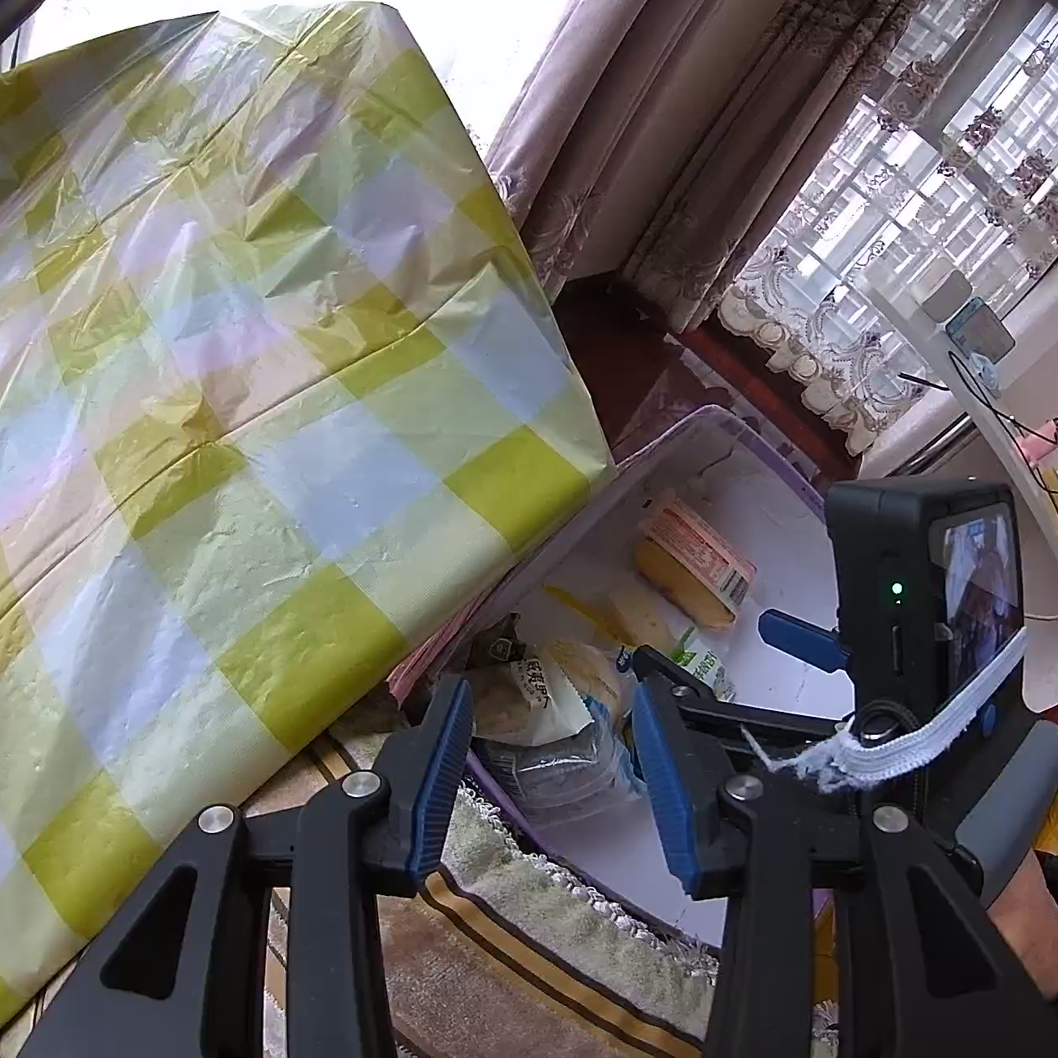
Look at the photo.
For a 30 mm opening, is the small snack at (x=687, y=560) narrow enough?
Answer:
No.
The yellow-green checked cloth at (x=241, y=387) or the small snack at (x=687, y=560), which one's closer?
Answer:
yellow-green checked cloth
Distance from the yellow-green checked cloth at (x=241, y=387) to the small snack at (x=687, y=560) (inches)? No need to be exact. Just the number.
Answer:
12
